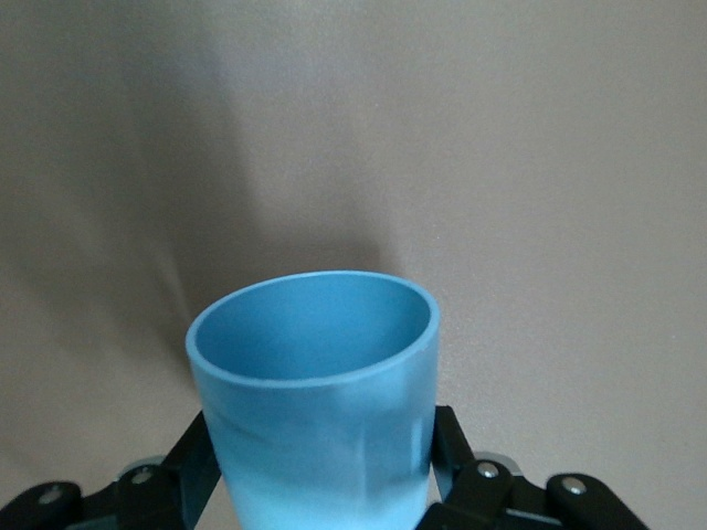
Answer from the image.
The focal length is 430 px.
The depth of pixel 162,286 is 16.7cm.
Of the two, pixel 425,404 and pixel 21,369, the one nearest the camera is pixel 425,404.
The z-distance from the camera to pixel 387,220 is 17.5cm.
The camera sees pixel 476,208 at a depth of 17.9cm.
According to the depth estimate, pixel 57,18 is 14.9cm from the camera.
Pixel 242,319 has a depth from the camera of 15.5cm.
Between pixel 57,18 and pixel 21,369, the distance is 13.1cm.
